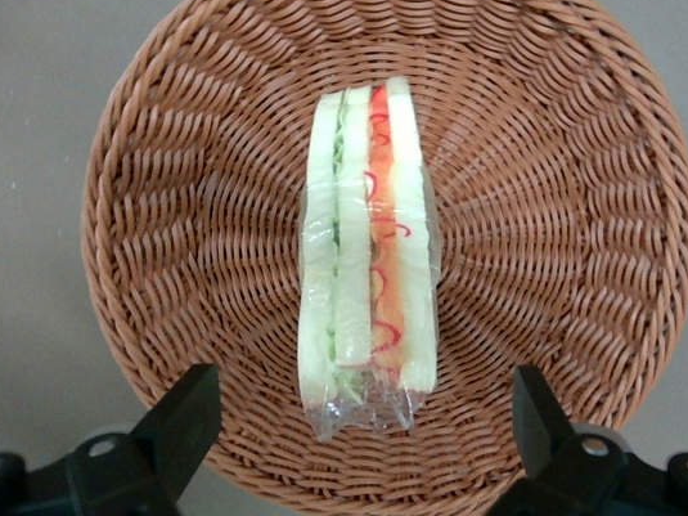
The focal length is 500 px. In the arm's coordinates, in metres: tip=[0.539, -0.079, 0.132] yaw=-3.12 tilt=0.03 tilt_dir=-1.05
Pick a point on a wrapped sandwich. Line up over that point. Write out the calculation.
Wrapped sandwich: pixel (368, 265)
Going straight down, the gripper lands at: (371, 366)
Error right in the picture: about -0.002 m
Error up in the picture: about 0.030 m
Picture right, in the arm's axes = (cos(yaw), sin(yaw)) = (cos(-3.12), sin(-3.12)) = (-1.000, -0.022)
Picture up, in the arm's axes = (-sin(yaw), cos(yaw)) = (0.022, -1.000)
Move = error right * picture right + error up * picture up = -0.002 * (-1.000, -0.022) + 0.030 * (0.022, -1.000) = (0.003, -0.030) m
Goal = tip + move = (0.539, -0.079) + (0.003, -0.030) = (0.542, -0.109) m
Length of the move = sqrt(0.003^2 + (-0.030)^2) = 0.030 m
Already lined up (within 0.02 m)? 0.030 >= 0.02, so no
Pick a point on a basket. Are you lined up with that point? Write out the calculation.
Basket: pixel (571, 130)
Going straight down, the gripper lands at: (371, 366)
Error right in the picture: about 0.099 m
Error up in the picture: about 0.080 m
Picture right, in the arm's axes = (cos(yaw), sin(yaw)) = (cos(-3.12), sin(-3.12)) = (-1.000, -0.022)
Picture up, in the arm's axes = (-sin(yaw), cos(yaw)) = (0.022, -1.000)
Move = error right * picture right + error up * picture up = 0.099 * (-1.000, -0.022) + 0.080 * (0.022, -1.000) = (-0.097, -0.082) m
Goal = tip + move = (0.539, -0.079) + (-0.097, -0.082) = (0.442, -0.161) m
Length of the move = sqrt((-0.097)^2 + (-0.082)^2) = 0.127 m
Lined up (within 0.02 m)? 0.127 >= 0.02, so no
